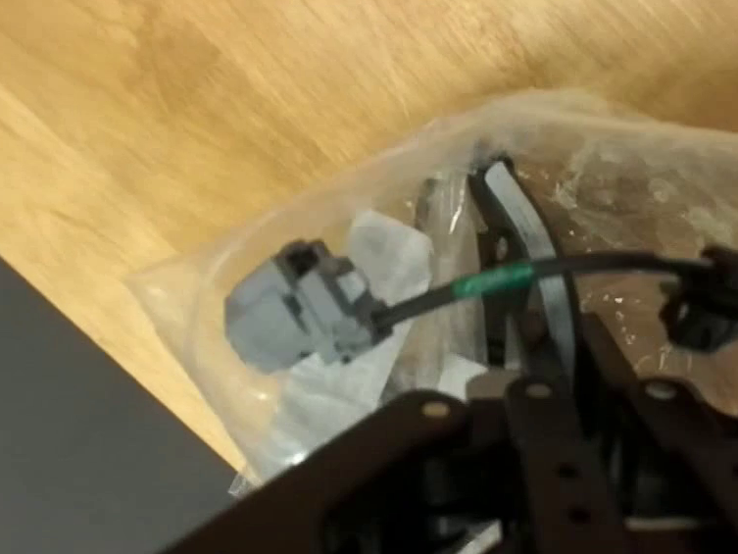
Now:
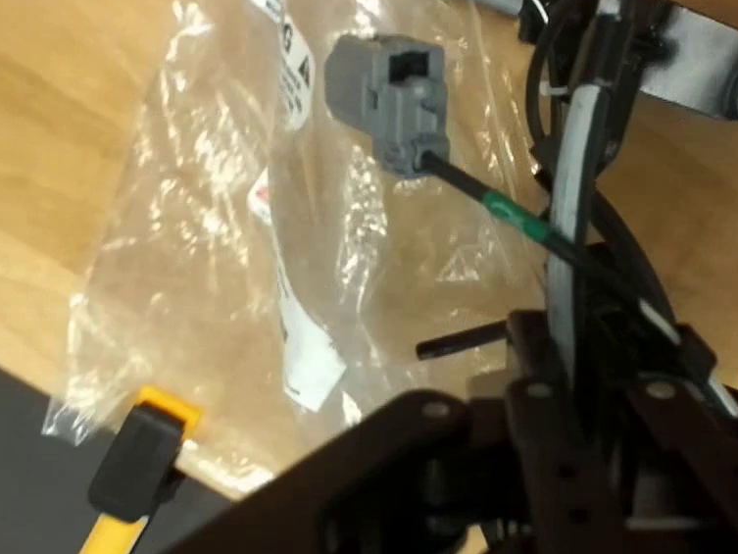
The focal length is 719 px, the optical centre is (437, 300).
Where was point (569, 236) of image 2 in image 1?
moved
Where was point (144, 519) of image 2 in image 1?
out of view
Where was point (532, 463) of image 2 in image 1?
on the gripper
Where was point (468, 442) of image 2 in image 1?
on the gripper
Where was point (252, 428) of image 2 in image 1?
out of view
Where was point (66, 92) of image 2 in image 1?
[335, 169]
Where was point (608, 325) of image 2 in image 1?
moved
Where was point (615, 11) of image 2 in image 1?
moved
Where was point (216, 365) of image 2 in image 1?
hidden
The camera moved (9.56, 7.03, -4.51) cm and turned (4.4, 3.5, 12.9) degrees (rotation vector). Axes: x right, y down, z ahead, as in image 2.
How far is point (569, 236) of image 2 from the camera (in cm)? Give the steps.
Match in image 1: it moved, so can't triangulate
Depth ≈ 15.0 cm
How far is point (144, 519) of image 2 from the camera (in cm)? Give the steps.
Match in image 1: out of view, so can't triangulate
Depth ≈ 36.4 cm
